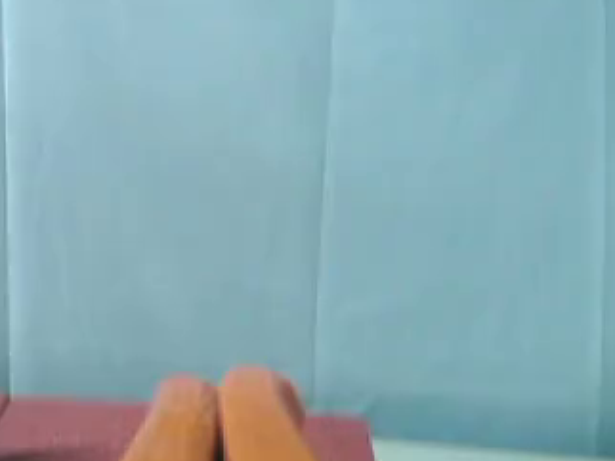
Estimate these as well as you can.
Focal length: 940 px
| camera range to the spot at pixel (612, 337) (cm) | 73.8 |
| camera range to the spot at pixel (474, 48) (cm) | 68.0 |
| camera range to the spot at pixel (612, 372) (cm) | 74.4 |
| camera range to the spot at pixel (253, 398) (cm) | 11.0 |
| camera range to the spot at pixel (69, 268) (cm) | 71.1 |
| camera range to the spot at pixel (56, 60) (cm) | 67.1 |
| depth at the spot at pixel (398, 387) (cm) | 74.4 |
